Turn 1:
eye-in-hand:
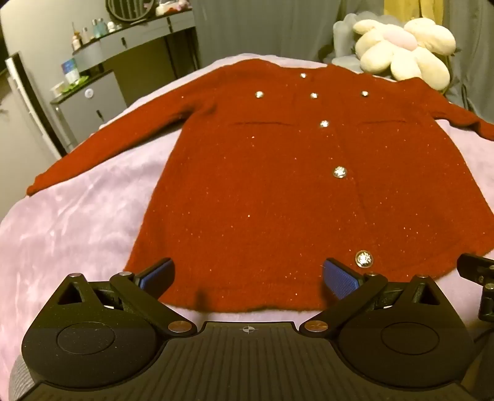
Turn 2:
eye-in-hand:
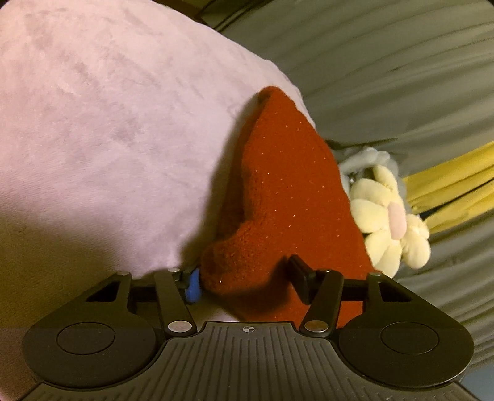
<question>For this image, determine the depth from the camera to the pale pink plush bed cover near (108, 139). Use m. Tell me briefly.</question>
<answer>It's 0.113 metres away.</answer>
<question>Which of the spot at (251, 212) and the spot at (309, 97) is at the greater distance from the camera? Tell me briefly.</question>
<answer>It would be the spot at (309, 97).</answer>
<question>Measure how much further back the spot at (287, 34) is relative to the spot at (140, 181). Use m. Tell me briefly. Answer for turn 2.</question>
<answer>The spot at (287, 34) sits 0.904 metres further back.</answer>
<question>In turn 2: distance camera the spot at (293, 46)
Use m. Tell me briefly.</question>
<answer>Roughly 1.036 metres.</answer>
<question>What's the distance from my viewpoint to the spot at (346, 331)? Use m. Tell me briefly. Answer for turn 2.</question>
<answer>Somewhere near 0.056 metres.</answer>
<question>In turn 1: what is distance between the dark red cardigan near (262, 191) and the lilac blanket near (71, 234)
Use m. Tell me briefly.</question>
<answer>About 0.254 metres apart.</answer>
